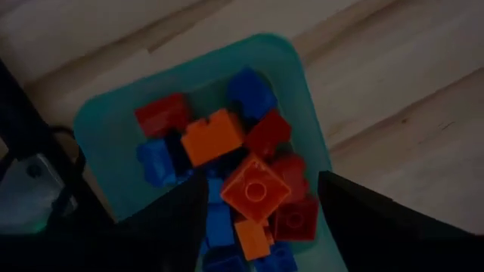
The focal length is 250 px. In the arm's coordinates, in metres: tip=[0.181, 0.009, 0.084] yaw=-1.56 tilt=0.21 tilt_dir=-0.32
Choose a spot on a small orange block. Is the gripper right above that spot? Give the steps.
Small orange block: at (212, 138)
Going straight down, the gripper lands at: (256, 160)
Gap right in the image ~ -0.026 m
Gap up in the image ~ 0.013 m
Image right, in the arm's axes = (cos(yaw), sin(yaw)) = (cos(-1.56), sin(-1.56)) = (0.011, -1.000)
Image up, in the arm's axes = (-sin(yaw), cos(yaw)) = (1.000, 0.011)
Move = gap right * image right + gap up * image up = -0.026 * (0.011, -1.000) + 0.013 * (1.000, 0.011) = (0.013, 0.026) m
Target = tip + move = (0.181, 0.009) + (0.013, 0.026) = (0.194, 0.035) m
Length of the move = sqrt(0.013**2 + 0.026**2) = 0.029 m
Lined up (within 0.02 m)? 0.029 >= 0.02, so no
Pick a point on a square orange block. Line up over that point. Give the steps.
Square orange block: at (255, 190)
Going straight down, the gripper lands at: (256, 160)
Gap right in the image ~ 0.000 m
Gap up in the image ~ -0.018 m
Image right, in the arm's axes = (cos(yaw), sin(yaw)) = (cos(-1.56), sin(-1.56)) = (0.011, -1.000)
Image up, in the arm's axes = (-sin(yaw), cos(yaw)) = (1.000, 0.011)
Move = gap right * image right + gap up * image up = 0.000 * (0.011, -1.000) + (-0.018) * (1.000, 0.011) = (-0.018, 0.000) m
Target = tip + move = (0.181, 0.009) + (-0.018, 0.000) = (0.163, 0.009) m
Length of the move = sqrt((-0.018)**2 + 0.000**2) = 0.018 m
Lined up before the move (within 0.02 m)? 0.018 < 0.02, so yes
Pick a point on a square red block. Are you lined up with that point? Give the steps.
Square red block: at (296, 214)
Going straight down, the gripper lands at: (256, 160)
Gap right in the image ~ 0.034 m
Gap up in the image ~ -0.050 m
Image right, in the arm's axes = (cos(yaw), sin(yaw)) = (cos(-1.56), sin(-1.56)) = (0.011, -1.000)
Image up, in the arm's axes = (-sin(yaw), cos(yaw)) = (1.000, 0.011)
Move = gap right * image right + gap up * image up = 0.034 * (0.011, -1.000) + (-0.050) * (1.000, 0.011) = (-0.050, -0.035) m
Target = tip + move = (0.181, 0.009) + (-0.050, -0.035) = (0.131, -0.026) m
Length of the move = sqrt((-0.050)**2 + (-0.035)**2) = 0.061 m
Lined up (within 0.02 m)? 0.061 >= 0.02, so no
